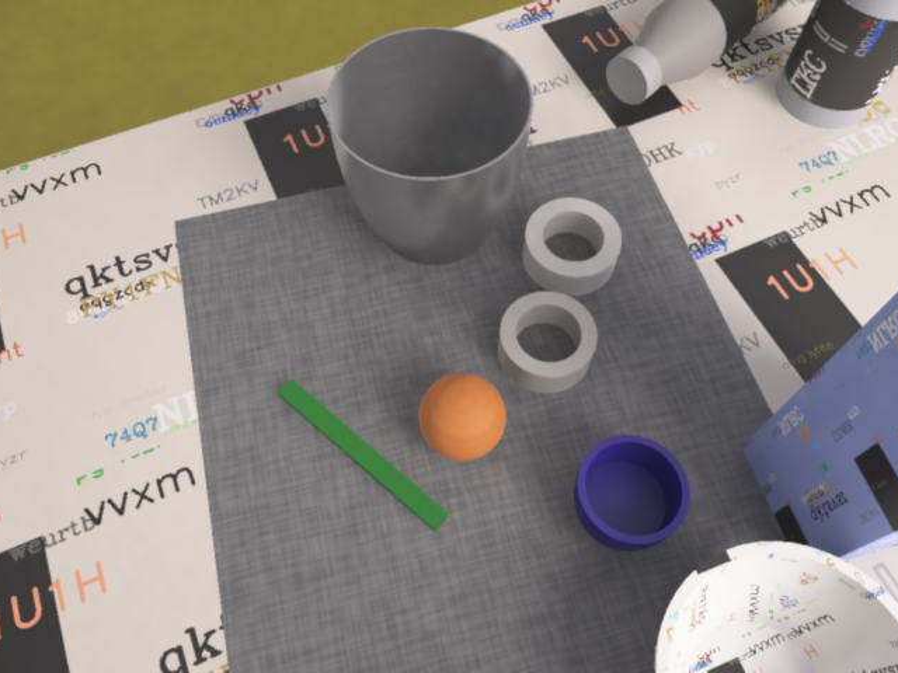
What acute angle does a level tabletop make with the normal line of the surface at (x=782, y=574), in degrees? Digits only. 20
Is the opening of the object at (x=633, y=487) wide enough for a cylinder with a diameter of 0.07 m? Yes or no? No
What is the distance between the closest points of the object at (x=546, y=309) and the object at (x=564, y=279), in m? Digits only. 0.01
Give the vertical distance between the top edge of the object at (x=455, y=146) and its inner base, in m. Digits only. 0.08
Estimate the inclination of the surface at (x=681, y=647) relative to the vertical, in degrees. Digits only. 27
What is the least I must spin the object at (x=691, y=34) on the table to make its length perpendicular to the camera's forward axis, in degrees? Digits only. 44
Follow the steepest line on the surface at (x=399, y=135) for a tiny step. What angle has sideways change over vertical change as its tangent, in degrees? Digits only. 14
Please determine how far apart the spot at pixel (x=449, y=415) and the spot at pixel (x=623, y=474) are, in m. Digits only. 0.09
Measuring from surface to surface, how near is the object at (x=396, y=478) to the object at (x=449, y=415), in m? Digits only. 0.02
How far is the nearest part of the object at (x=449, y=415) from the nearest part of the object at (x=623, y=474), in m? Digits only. 0.04
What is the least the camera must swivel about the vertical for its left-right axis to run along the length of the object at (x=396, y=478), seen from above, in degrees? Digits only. 41
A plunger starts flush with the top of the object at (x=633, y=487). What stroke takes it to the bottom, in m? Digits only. 0.02
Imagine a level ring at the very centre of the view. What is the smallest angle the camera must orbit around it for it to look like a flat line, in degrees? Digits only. 62
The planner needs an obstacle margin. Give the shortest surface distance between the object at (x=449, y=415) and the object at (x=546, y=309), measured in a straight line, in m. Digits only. 0.02
